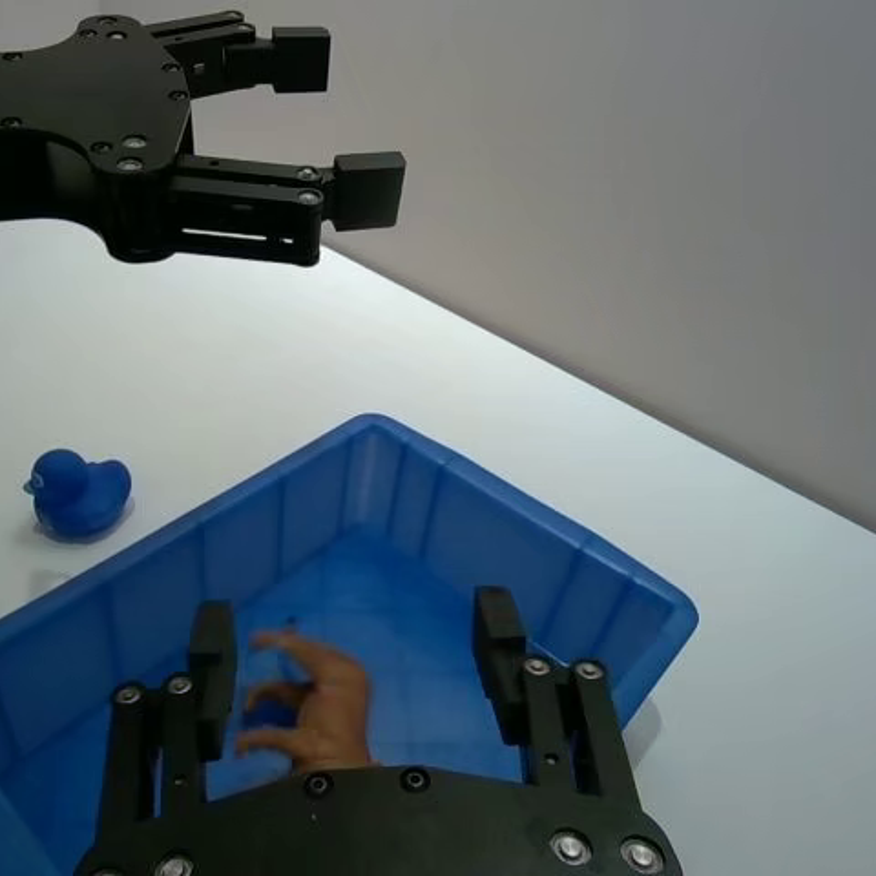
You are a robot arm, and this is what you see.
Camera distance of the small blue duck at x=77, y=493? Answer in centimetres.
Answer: Roughly 36.8 centimetres from the viewpoint.
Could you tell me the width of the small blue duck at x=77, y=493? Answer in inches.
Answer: I'd say 2.0 inches.
